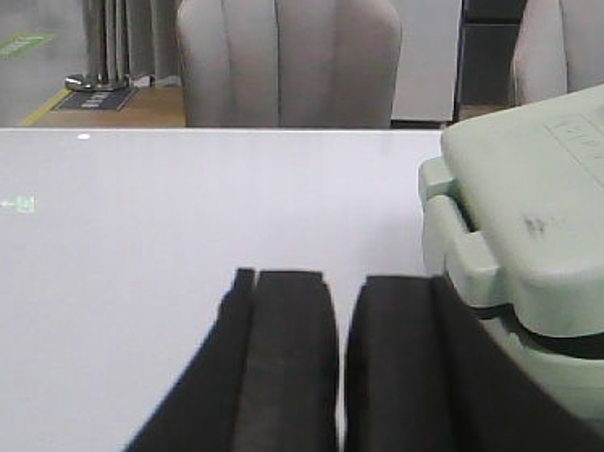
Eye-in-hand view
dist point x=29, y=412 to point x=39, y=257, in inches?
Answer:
approx 7.5 in
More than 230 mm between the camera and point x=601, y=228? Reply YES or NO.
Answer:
YES
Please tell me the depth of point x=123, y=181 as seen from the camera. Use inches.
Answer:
That's 29.8 in.
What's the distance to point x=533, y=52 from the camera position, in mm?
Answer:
Looks like 1282 mm.
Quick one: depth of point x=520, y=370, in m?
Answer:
The depth is 0.088 m.
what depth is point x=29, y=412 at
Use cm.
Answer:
Roughly 44.3 cm.
